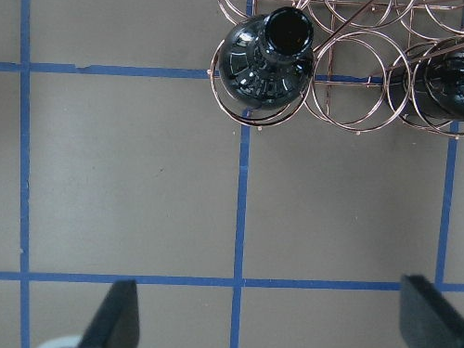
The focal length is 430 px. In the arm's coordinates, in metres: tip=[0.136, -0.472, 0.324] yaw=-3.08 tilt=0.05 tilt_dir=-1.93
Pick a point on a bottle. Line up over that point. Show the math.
Bottle: pixel (265, 54)
Going straight down, the gripper lands at: (239, 166)
Offset right in the picture ~ 0.008 m
Offset up in the picture ~ 0.095 m
Picture right, in the arm's axes = (cos(yaw), sin(yaw)) = (cos(-3.08), sin(-3.08)) = (-0.998, -0.062)
Picture up, in the arm's axes = (-sin(yaw), cos(yaw)) = (0.062, -0.998)
Move = offset right * picture right + offset up * picture up = 0.008 * (-0.998, -0.062) + 0.095 * (0.062, -0.998) = (-0.002, -0.095) m
Target = tip + move = (0.136, -0.472) + (-0.002, -0.095) = (0.134, -0.567) m
Distance to move = sqrt((-0.002)**2 + (-0.095)**2) = 0.095 m
Lined up already (within 0.02 m)? 0.095 >= 0.02, so no
